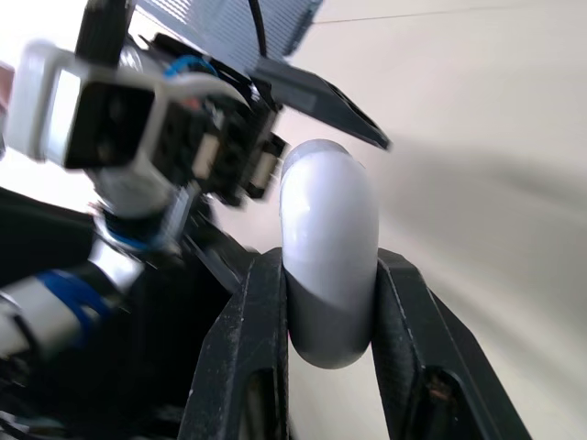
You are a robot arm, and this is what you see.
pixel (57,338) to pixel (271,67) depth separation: 14cm
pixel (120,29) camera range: 14cm
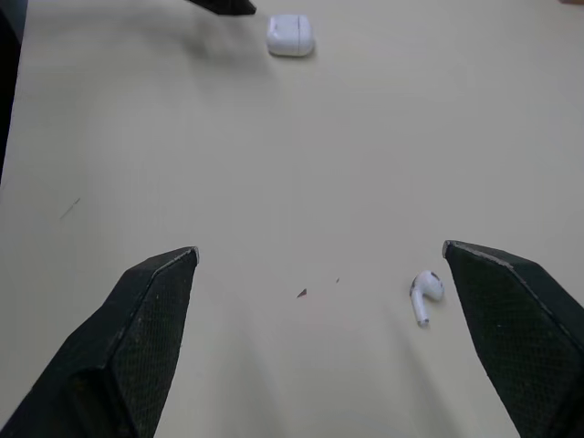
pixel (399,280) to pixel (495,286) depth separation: 13cm
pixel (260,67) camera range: 33cm
